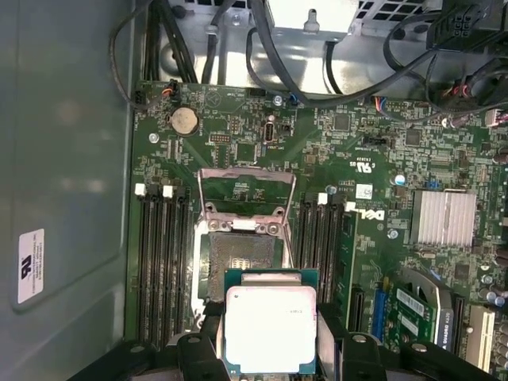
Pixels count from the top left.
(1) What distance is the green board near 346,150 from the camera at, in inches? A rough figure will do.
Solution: 10 inches
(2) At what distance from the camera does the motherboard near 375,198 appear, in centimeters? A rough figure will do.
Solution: 25 centimeters
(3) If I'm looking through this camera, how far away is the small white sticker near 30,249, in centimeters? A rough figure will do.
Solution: 14 centimeters
